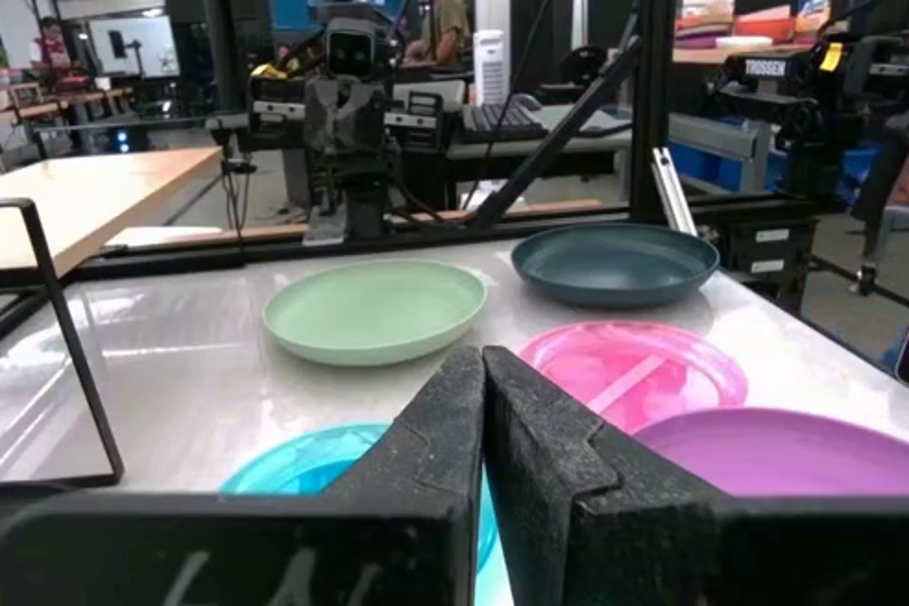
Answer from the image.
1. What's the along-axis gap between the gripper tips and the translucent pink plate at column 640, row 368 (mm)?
300
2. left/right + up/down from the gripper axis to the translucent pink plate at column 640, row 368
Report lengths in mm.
right 146, then down 159
